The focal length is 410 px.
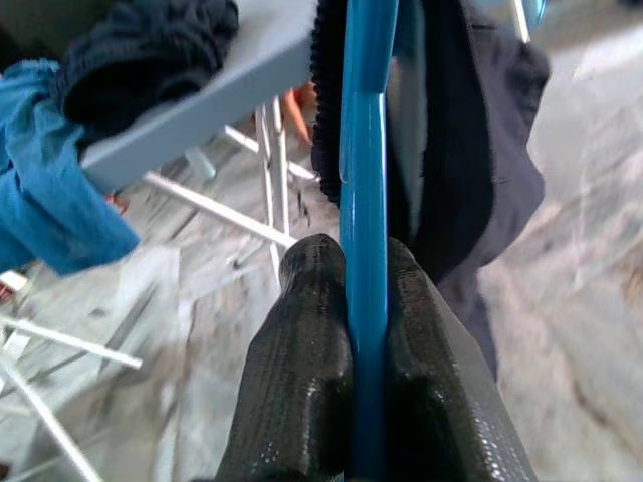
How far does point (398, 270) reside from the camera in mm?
73

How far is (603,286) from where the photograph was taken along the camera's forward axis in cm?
86.1

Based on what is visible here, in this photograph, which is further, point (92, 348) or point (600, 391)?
point (92, 348)

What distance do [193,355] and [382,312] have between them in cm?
128.6

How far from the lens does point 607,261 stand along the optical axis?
0.891m

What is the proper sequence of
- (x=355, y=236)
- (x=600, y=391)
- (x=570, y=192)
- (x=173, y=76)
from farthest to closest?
(x=570, y=192) → (x=600, y=391) → (x=173, y=76) → (x=355, y=236)

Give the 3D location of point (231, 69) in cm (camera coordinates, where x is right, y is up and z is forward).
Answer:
(-9.1, 16.9, 41.1)

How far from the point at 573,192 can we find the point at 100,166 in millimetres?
1068

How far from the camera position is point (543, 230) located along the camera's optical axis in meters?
1.002

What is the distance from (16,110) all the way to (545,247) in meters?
1.040

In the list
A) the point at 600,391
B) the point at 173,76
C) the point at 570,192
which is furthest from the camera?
the point at 570,192

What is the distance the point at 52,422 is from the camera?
0.948m

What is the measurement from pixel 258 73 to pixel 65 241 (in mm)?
283

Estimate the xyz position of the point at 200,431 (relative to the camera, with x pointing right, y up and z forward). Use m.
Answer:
(-0.311, -0.503, 1.048)

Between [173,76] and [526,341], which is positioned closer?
[173,76]

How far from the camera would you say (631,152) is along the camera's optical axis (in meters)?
1.041

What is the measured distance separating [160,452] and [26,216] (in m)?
0.865

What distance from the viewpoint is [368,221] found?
0.069 metres

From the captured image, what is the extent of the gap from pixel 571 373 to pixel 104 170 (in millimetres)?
866

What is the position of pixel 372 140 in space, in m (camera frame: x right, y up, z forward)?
(0.009, 0.018, 0.075)

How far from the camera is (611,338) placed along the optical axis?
0.795m

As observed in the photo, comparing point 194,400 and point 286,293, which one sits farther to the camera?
point 194,400

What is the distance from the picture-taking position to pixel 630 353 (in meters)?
0.767
